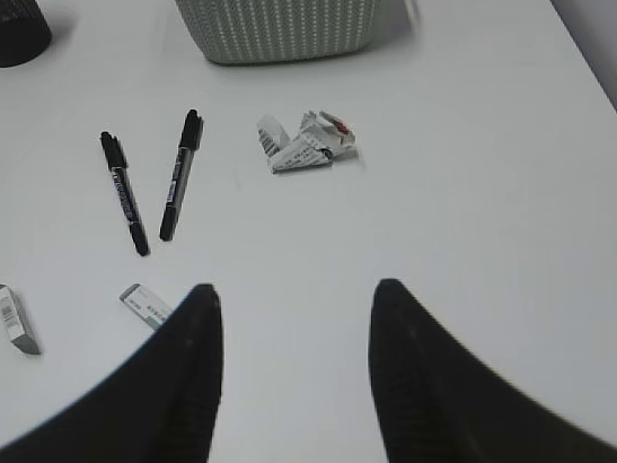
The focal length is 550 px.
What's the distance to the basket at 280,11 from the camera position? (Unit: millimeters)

Around 470 mm.

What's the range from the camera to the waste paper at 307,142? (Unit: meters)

Roughly 0.437 m.

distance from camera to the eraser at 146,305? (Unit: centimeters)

It's 36.9 cm away.

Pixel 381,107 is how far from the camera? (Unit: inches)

18.9 in from the camera.

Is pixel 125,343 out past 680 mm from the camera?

No

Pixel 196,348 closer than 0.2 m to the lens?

Yes

